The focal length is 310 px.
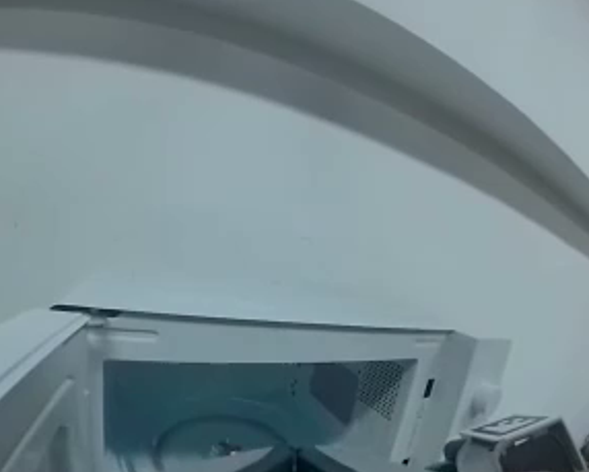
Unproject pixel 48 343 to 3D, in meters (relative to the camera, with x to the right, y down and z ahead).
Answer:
(-0.097, 0.038, 0.097)

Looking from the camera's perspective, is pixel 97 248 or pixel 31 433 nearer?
pixel 31 433

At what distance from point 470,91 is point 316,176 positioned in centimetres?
41.6

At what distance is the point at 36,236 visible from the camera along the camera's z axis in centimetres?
44.5

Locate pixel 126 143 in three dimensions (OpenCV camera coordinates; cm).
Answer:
(-28.8, -16.9, 50.8)

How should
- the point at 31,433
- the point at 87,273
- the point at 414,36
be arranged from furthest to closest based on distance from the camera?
the point at 414,36
the point at 87,273
the point at 31,433

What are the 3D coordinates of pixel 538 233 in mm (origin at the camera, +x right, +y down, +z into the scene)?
(844, -39, 930)

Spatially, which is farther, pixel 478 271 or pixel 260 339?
pixel 478 271

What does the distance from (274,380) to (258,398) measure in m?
0.042

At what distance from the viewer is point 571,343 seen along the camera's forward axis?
1.062m

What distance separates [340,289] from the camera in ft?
2.102

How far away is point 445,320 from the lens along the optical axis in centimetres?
75.2

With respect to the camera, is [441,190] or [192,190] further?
[441,190]

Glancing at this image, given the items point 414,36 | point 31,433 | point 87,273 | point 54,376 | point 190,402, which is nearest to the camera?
point 31,433

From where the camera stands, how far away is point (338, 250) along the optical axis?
25.32 inches

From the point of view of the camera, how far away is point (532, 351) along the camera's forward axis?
0.927 metres

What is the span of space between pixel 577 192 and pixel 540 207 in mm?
181

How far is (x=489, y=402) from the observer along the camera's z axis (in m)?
0.282

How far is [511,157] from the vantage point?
2.869 ft

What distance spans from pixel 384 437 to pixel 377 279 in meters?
0.413

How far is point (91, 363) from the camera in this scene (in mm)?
151

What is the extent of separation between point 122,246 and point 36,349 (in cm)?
45.7

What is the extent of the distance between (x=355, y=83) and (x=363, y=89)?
0.023 meters
